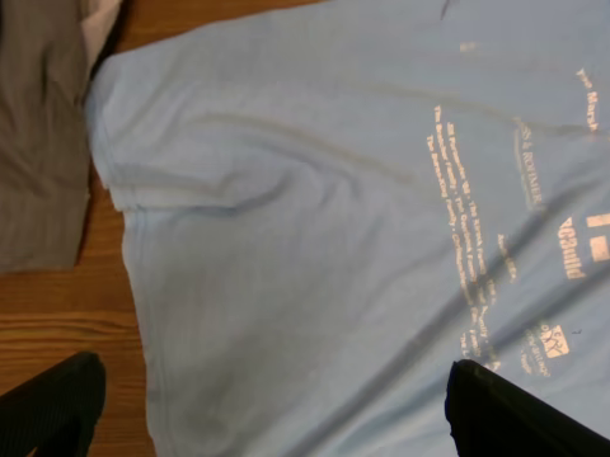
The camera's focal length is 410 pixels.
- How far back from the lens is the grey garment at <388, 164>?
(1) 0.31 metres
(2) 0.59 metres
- 1
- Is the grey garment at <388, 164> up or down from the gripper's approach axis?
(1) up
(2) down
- 2
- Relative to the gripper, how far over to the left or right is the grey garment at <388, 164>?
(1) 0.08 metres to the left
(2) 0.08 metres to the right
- 2
